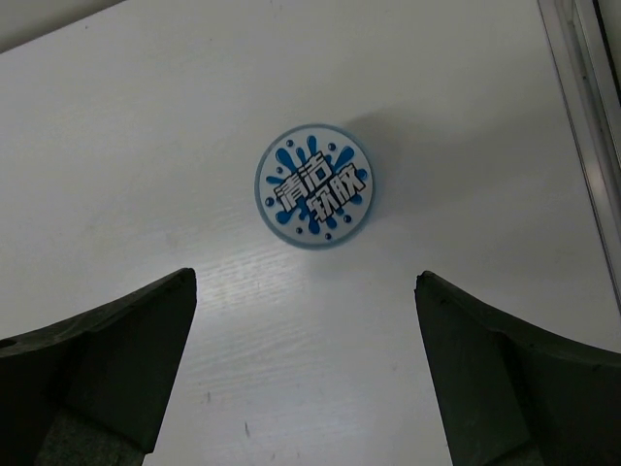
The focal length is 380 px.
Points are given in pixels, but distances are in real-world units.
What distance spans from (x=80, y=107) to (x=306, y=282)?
0.710 ft

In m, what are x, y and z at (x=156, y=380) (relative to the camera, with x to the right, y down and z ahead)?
(-0.049, 0.045, 0.115)

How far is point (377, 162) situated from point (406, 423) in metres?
0.184

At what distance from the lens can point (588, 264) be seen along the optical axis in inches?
9.55

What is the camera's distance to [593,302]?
9.59 inches

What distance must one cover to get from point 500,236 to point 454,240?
1.15 inches

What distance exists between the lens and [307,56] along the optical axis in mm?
258

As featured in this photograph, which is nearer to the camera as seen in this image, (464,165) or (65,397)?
(65,397)

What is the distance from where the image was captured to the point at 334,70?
256mm

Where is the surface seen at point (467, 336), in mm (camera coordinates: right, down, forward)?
(38, 27, 97)

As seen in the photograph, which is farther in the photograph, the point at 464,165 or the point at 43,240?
the point at 43,240

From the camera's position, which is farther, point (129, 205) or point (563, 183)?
point (129, 205)

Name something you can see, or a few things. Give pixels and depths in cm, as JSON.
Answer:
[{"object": "metal rail", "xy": [582, 97], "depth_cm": 24.0}, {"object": "roll", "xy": [313, 186], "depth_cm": 20.1}]

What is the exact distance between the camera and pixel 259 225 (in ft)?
0.893

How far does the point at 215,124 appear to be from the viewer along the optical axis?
10.68 inches

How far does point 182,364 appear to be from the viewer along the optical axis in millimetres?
289

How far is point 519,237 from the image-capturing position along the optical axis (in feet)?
0.811

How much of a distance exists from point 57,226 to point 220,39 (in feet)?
0.629
